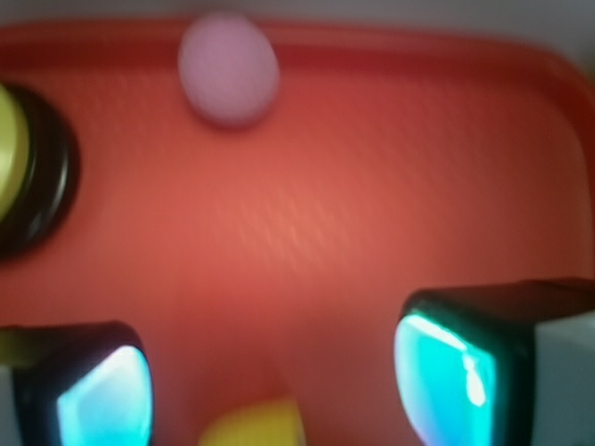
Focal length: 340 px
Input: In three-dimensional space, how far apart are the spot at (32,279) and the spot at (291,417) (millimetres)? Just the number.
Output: 128
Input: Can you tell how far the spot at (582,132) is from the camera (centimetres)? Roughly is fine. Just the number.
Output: 17
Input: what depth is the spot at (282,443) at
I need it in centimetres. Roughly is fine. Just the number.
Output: 12
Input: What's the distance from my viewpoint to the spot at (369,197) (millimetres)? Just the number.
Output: 163
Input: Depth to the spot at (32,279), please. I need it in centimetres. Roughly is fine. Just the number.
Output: 14
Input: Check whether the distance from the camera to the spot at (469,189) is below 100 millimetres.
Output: No.
